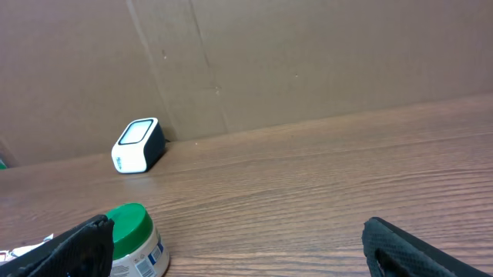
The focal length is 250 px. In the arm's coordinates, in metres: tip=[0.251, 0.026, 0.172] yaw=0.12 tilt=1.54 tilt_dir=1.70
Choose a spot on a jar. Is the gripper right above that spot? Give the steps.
Jar: at (141, 255)
Spot straight below the gripper: below the image
Offset right in the image ≈ -0.150 m
Offset up in the image ≈ 0.119 m
Image right, in the arm's axes = (cos(yaw), sin(yaw)) = (cos(0.12), sin(0.12)) = (0.993, 0.120)
Image up, in the arm's axes = (-sin(yaw), cos(yaw)) = (-0.120, 0.993)
Move = offset right × image right + offset up × image up = -0.150 × (0.993, 0.120) + 0.119 × (-0.120, 0.993) = (-0.163, 0.100) m
Goal = tip + move = (0.251, 0.026) + (-0.163, 0.100) = (0.088, 0.126) m
Length of the move = √((-0.163)² + 0.100²) = 0.191 m
Lined up (within 0.02 m)? 0.191 ≥ 0.02, so no
